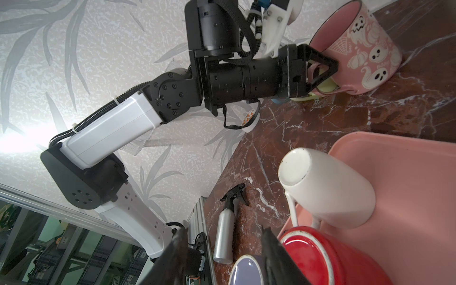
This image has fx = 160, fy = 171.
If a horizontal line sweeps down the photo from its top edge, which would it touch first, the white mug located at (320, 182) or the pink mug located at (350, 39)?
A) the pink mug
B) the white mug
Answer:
A
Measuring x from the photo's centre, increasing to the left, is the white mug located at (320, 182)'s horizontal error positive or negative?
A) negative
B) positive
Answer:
A
